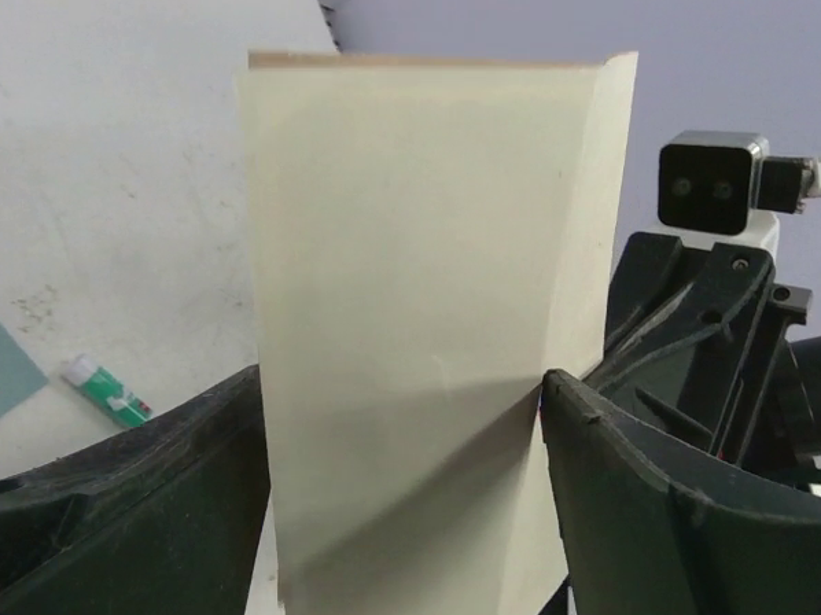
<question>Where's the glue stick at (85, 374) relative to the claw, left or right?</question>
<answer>left</answer>
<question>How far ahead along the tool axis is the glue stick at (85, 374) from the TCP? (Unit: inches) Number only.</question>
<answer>5.0</answer>
